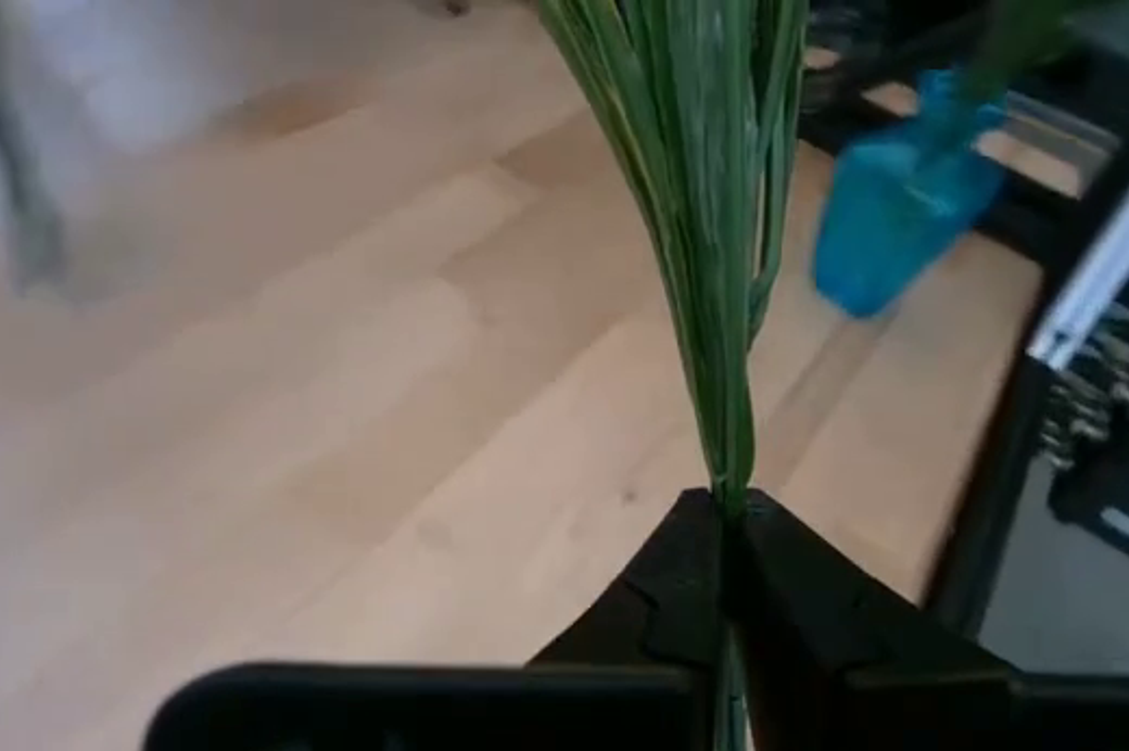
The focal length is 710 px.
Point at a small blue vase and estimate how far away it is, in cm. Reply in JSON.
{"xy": [917, 183], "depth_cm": 35.2}
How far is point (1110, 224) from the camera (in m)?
0.424
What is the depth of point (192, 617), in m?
0.242
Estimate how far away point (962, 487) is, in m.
0.366
